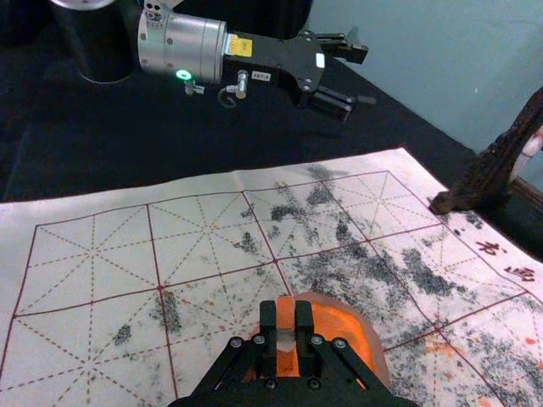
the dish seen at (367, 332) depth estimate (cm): 23
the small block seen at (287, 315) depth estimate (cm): 15
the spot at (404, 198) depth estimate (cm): 39
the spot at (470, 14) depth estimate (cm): 47
